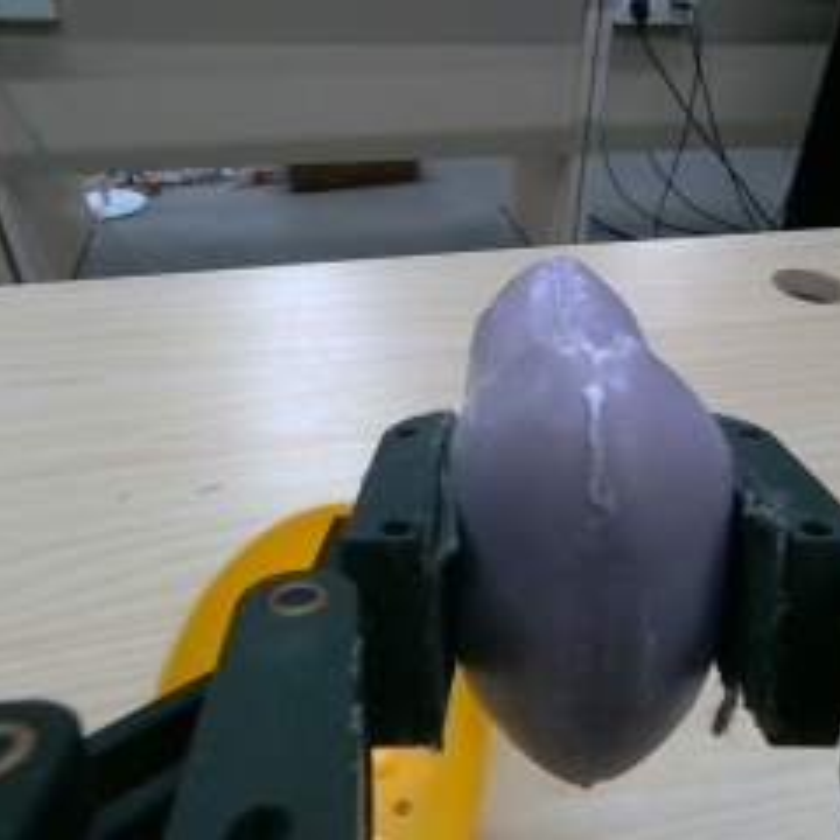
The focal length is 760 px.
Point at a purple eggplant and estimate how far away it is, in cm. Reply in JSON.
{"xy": [586, 526], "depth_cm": 7.4}
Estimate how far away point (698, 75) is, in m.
1.624
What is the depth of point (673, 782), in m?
0.218
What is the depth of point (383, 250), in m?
2.309
